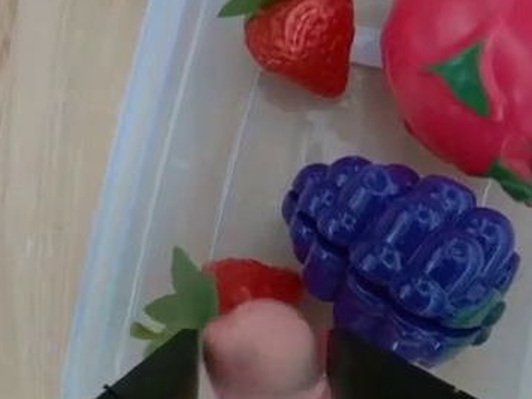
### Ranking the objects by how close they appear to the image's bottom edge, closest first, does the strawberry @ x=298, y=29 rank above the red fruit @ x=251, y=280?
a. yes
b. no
b. no

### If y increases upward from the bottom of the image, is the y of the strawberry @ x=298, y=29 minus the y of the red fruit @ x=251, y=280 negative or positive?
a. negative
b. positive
b. positive

